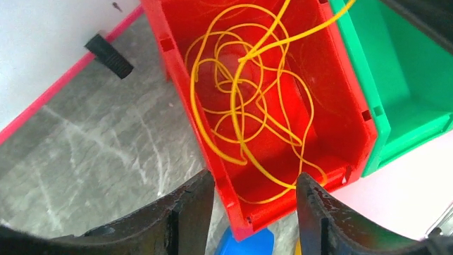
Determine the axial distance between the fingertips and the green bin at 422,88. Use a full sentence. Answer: Counting only the direction the gripper points, the green bin at 422,88 is ahead of the jaw tips by 15.6 cm.
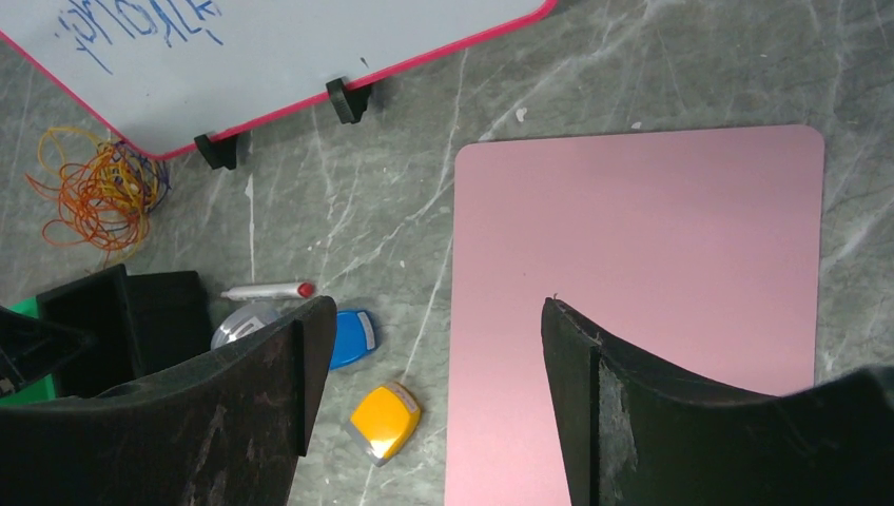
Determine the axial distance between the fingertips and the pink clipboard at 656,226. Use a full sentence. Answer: Counting only the direction the gripper points, the pink clipboard at 656,226 is ahead of the jaw tips by 11.0 cm.
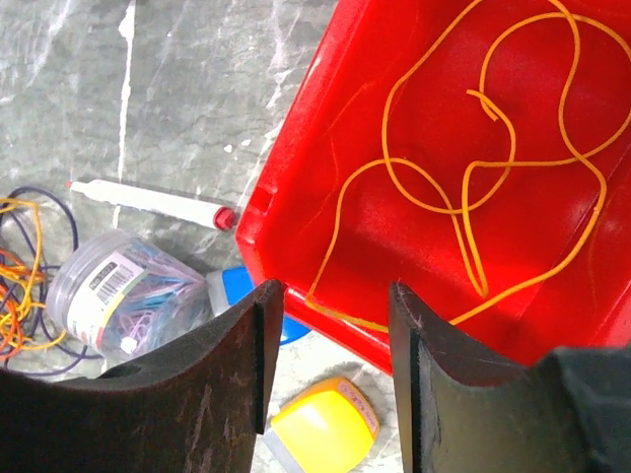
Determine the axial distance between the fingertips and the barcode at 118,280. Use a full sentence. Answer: Counting only the direction the gripper points, the barcode at 118,280 is ahead of the jaw tips by 3.3 cm.
